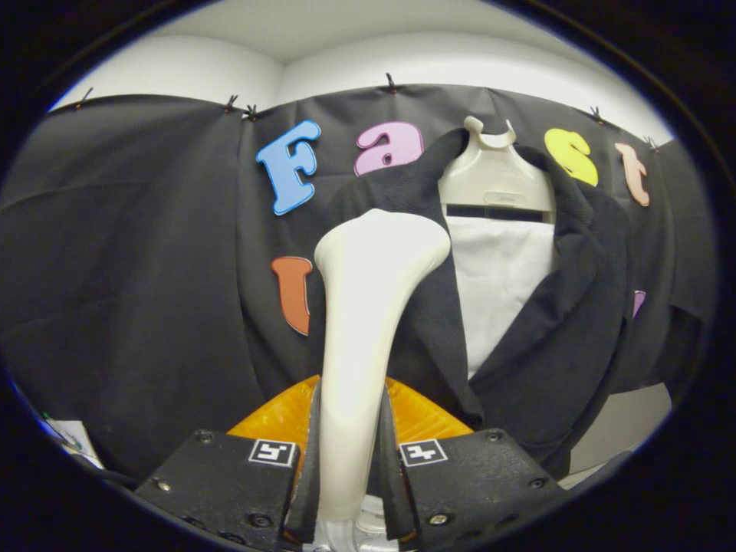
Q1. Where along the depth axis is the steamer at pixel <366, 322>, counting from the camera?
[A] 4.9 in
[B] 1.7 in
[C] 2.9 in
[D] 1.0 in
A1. A

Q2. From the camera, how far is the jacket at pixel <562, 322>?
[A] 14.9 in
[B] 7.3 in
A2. B

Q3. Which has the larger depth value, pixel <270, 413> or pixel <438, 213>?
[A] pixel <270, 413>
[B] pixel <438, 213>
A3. B

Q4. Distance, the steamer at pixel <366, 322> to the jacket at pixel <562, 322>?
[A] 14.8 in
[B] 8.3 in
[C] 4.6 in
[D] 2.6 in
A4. B

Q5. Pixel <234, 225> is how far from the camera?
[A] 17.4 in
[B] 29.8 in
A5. B

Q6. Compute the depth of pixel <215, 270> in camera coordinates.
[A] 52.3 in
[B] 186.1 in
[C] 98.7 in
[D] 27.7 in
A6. D

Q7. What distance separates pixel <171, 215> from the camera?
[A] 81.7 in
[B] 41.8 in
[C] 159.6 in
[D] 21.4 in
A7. D

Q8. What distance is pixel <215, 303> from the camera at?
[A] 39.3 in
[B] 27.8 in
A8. B

